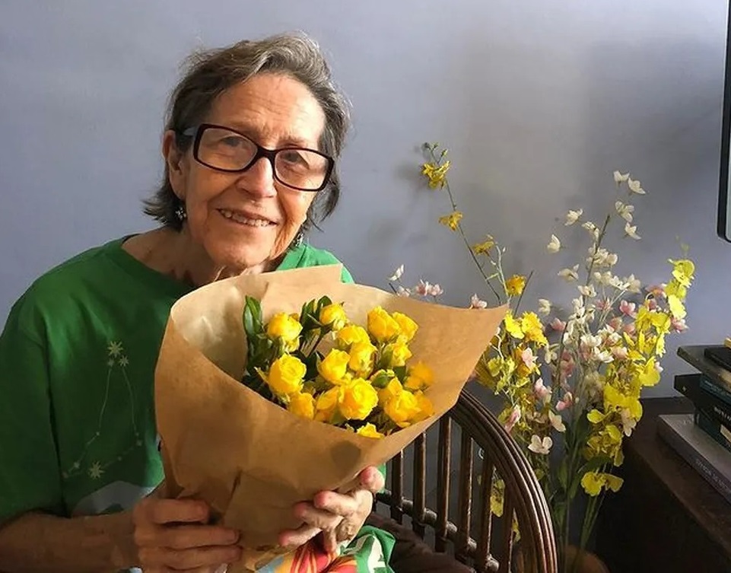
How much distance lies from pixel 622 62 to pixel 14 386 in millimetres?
1276

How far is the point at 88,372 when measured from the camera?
3.53ft

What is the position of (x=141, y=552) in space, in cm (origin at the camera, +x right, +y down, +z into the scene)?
(-23, 28, 86)

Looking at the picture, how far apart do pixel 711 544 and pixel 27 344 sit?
1124 mm

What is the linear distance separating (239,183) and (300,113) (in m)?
0.13

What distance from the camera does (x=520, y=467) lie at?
1109 mm

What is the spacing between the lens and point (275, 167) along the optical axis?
1.06m

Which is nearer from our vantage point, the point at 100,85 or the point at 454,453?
the point at 100,85

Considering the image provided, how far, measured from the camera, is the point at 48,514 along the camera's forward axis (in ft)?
3.55

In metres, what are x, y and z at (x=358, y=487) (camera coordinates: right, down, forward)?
(-0.01, 0.20, 0.80)

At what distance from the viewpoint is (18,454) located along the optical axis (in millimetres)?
1046

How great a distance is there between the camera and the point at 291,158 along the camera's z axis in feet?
3.51

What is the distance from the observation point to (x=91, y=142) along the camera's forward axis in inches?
59.9

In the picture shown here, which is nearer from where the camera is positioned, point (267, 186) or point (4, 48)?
point (267, 186)

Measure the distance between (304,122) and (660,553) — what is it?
43.4 inches

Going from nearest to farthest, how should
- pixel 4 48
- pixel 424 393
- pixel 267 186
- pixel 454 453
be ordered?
1. pixel 424 393
2. pixel 267 186
3. pixel 4 48
4. pixel 454 453

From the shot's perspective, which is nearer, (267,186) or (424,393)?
(424,393)

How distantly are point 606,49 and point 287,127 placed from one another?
0.87 meters

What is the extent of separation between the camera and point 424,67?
1.59 meters

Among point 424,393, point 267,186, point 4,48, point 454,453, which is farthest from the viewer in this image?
point 454,453

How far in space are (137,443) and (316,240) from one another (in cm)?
66

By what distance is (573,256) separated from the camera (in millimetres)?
1738

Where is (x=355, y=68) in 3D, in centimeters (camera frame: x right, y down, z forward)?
(-2, -42, 157)
